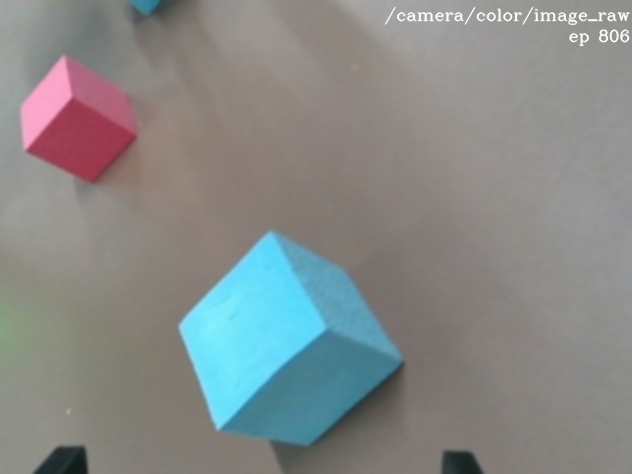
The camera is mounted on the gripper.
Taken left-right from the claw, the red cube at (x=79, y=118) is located 6 inches to the left.
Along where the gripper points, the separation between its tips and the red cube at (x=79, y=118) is 12 inches.
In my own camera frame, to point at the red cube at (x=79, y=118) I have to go up.
